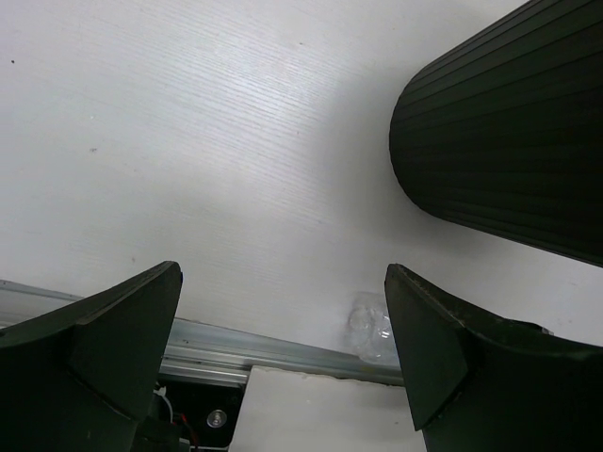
So how far away from us is the bin at (509, 141) in this picture? Round it. Reply in plain English. Answer: I'd estimate 23 centimeters.
Work out how far the surface at (117, 364) is from the camera's viewpoint. Round it. Reply in plain English. Answer: The camera is 10 centimeters from the surface at (117, 364).
How distant is the surface at (103, 322) from the bin at (509, 141)? Round it. Reply in plain English. Answer: approx 24 centimeters
Could you tell me how far apart the surface at (534, 33) and the surface at (405, 395) really are? Round it. Reply in plain English. Answer: Around 39 centimeters, point to point.
What distance separates the surface at (534, 33) from the camera? Round it. Reply in plain English. Answer: 21 centimeters.
I want to know how far the surface at (117, 364) is from the surface at (83, 16). Round it. Reply in plain English. Answer: I get 33 centimeters.
Which of the two, the surface at (405, 395) or the surface at (274, 126), is further from the camera? Reply in plain English. Answer: Farther: the surface at (405, 395)
